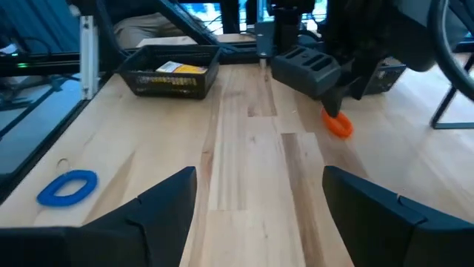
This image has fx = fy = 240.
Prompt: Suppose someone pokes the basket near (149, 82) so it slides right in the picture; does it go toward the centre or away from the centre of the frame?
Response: toward the centre

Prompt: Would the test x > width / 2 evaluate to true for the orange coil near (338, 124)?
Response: yes

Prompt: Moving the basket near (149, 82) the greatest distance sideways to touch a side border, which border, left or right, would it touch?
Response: right

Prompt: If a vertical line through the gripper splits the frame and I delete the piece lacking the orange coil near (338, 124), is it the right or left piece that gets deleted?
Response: left

